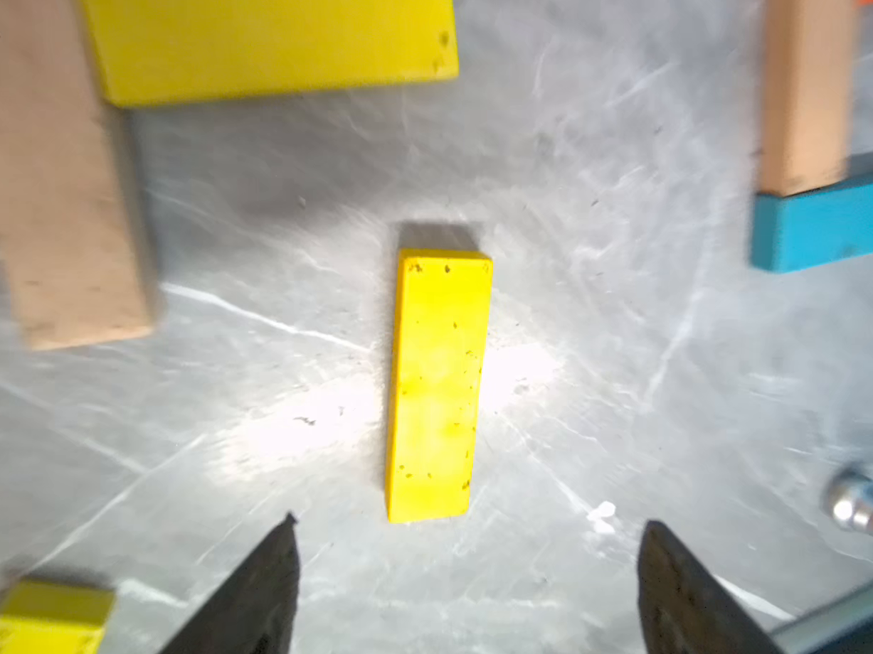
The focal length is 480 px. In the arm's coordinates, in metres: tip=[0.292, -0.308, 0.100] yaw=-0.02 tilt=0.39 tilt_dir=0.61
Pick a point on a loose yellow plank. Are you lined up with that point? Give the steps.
Loose yellow plank: pixel (437, 384)
Where the gripper would land: (408, 393)
Gap right in the image ≈ 0.010 m
Gap up in the image ≈ 0.001 m
Image right, in the arm's axes = (cos(yaw), sin(yaw)) = (cos(-0.02), sin(-0.02)) = (1.000, -0.020)
Image up, in the arm's axes = (-sin(yaw), cos(yaw)) = (0.020, 1.000)
Move = gap right × image right + gap up × image up = 0.010 × (1.000, -0.020) + 0.001 × (0.020, 1.000) = (0.010, 0.001) m
Target = tip + move = (0.292, -0.308) + (0.010, 0.001) = (0.302, -0.307) m
Distance to move = √(0.010² + 0.001²) = 0.010 m
Lined up (within 0.02 m)? 0.010 < 0.02, so yes
